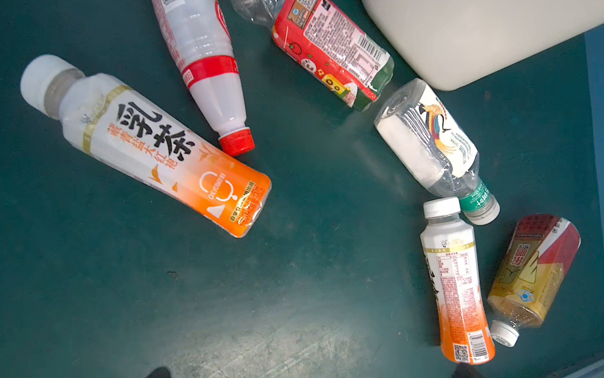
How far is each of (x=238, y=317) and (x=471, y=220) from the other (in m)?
0.337

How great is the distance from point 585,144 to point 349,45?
561 millimetres

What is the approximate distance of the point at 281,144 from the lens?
31.2 cm

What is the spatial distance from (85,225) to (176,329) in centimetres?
11.4

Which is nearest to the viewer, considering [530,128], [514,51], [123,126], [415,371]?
[123,126]

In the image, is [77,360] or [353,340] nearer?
[77,360]

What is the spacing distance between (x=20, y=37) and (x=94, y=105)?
10.0cm

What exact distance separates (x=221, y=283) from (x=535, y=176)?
523mm

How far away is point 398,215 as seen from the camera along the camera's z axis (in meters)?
0.359

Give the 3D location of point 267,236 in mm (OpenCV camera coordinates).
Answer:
(-36, 47, 296)

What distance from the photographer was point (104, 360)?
0.236 m

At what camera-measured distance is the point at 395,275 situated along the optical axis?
34.8 centimetres

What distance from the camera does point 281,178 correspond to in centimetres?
30.7

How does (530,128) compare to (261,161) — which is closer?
(261,161)

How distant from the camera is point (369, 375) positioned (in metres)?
0.322

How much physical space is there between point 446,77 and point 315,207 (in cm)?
22.4

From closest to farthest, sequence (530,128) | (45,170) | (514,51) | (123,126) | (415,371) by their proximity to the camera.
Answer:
(123,126) → (45,170) → (514,51) → (415,371) → (530,128)

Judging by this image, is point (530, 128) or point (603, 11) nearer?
point (603, 11)

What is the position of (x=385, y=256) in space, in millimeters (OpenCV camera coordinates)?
(103, 80, 346)

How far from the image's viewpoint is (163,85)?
0.906 feet

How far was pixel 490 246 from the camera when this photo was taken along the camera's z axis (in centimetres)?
41.6

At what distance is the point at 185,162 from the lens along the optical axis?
22.8cm

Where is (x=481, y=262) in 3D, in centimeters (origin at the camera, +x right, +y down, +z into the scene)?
(26.6, 10.2, 40.7)
